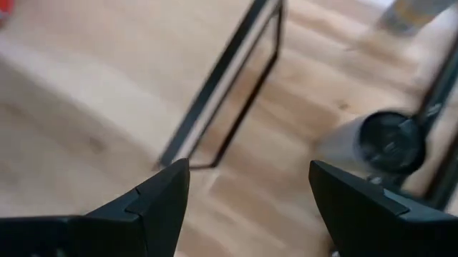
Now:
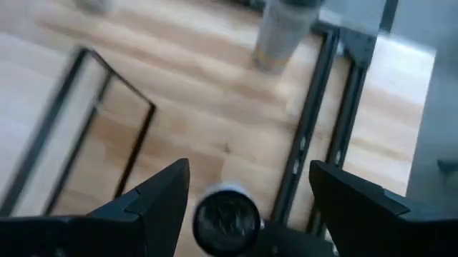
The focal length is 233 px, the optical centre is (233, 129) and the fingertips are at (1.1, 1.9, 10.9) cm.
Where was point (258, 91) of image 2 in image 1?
[385, 52]
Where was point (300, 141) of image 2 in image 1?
[431, 108]
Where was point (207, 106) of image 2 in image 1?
[329, 62]
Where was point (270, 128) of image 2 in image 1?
[393, 91]
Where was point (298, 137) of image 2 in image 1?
[429, 103]
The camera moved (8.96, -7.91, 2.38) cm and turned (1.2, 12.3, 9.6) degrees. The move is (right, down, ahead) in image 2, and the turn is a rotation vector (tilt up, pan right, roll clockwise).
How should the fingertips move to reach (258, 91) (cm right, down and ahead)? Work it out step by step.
Same point in image 1: (385, 52)
Lens distortion: small
With the camera's turn undone = (385, 52) rotated by (-1.2, -12.3, -9.6) degrees = (309, 47)
Disparity in x = 309 - 258 = 51 px
Pixels from centre = 309 - 233 = 76 px
Depth = (focal length * move right - pixels from centre * move ahead) / disparity = (233 * 8.96 - 76 * 2.38) / 51 = (2087.68 - 180.88) / 51 = 1906.8 / 51 = 37.4 cm
Right of the camera = (x - centre x) * depth / focal length = (258 - 233) * 37.4 / 233 = 4.0 cm
Down from the camera = (y - centre y) * depth / focal length = (91 - 129) * 37.4 / 233 = -6.1 cm
From the fingertips = (right, down, depth) - fingertips = (4.0, -6.1, 37.4) - (1.1, 1.9, 10.9) = (2.9, -8.0, 26.5) cm
Would closing now pinch that exact spot? no
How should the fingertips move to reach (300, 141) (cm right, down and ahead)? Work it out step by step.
Same point in image 1: (431, 108)
Lens distortion: small
With the camera's turn undone = (431, 108) rotated by (-1.2, -12.3, -9.6) degrees = (352, 91)
Disparity in x = 352 - 300 = 52 px
Pixels from centre = 352 - 233 = 119 px
Depth = (focal length * move right - pixels from centre * move ahead) / disparity = (233 * 8.96 - 119 * 2.38) / 52 = (2087.68 - 283.22) / 52 = 1804.46 / 52 = 34.7 cm
Right of the camera = (x - centre x) * depth / focal length = (300 - 233) * 34.7 / 233 = 10.0 cm
Down from the camera = (y - centre y) * depth / focal length = (141 - 129) * 34.7 / 233 = 1.8 cm
From the fingertips = (right, down, depth) - fingertips = (10.0, 1.8, 34.7) - (1.1, 1.9, 10.9) = (8.9, -0.1, 23.8) cm
Would closing now pinch that exact spot? no
